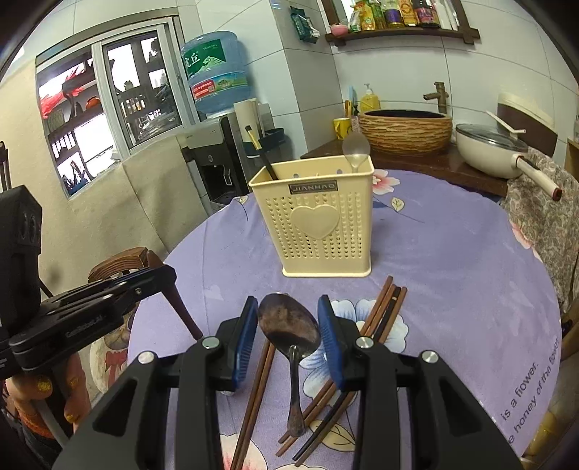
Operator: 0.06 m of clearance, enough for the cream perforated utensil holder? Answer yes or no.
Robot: no
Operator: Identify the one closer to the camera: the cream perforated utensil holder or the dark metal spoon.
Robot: the dark metal spoon
